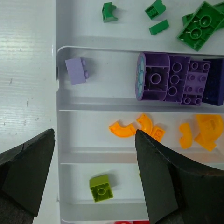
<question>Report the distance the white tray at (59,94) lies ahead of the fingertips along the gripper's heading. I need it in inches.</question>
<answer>3.8 inches</answer>
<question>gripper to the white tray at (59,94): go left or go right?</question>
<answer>left</answer>
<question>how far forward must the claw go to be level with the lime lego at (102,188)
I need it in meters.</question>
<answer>0.010 meters</answer>
